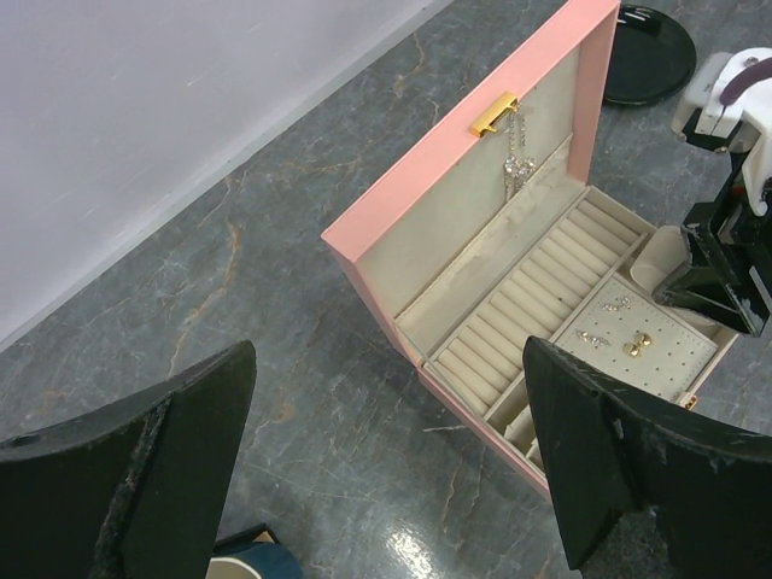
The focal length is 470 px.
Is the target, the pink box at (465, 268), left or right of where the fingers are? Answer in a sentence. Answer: In the photo, the pink box is found to the right of the gripper.
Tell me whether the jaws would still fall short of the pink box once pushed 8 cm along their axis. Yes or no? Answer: yes
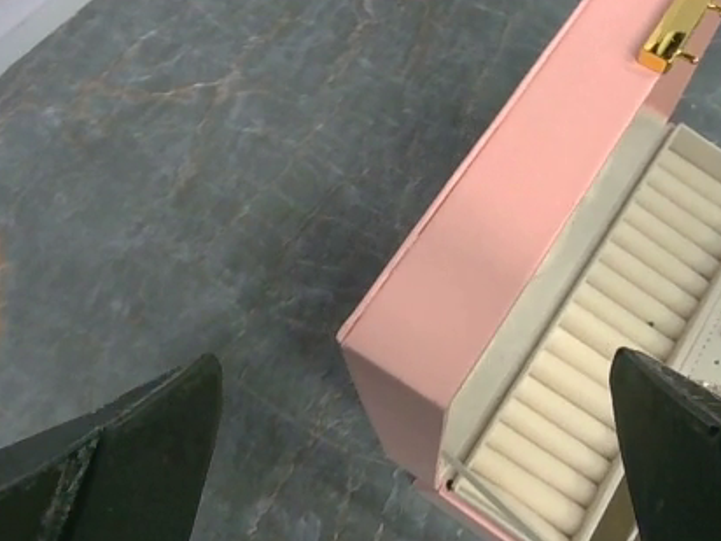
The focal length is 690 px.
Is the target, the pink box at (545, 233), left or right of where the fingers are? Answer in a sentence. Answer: In the photo, the pink box is found to the right of the gripper.
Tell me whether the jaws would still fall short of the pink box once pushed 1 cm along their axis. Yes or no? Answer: yes
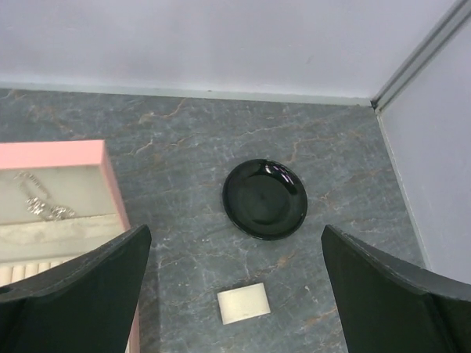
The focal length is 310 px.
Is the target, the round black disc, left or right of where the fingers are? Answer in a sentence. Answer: In the photo, the round black disc is found to the right of the gripper.
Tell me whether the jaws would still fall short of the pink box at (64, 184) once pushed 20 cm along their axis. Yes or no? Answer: no
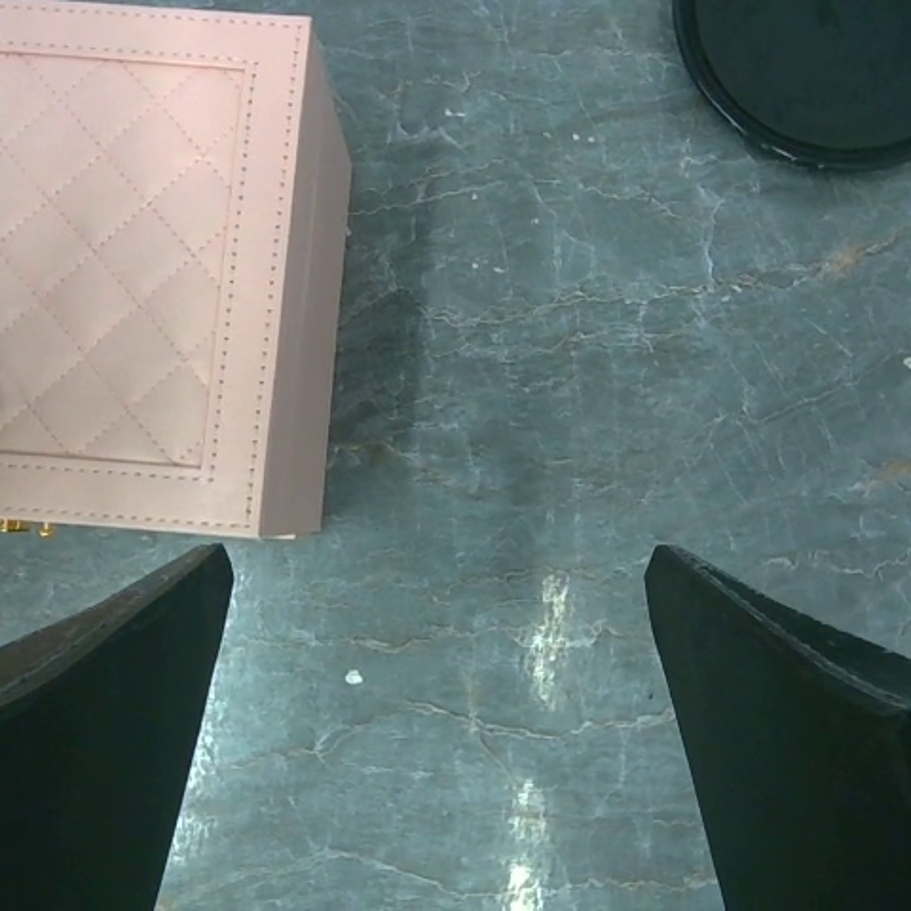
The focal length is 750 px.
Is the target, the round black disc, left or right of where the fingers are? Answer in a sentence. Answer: In the photo, the round black disc is found to the right of the gripper.
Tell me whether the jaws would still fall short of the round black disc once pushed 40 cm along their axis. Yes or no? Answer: no
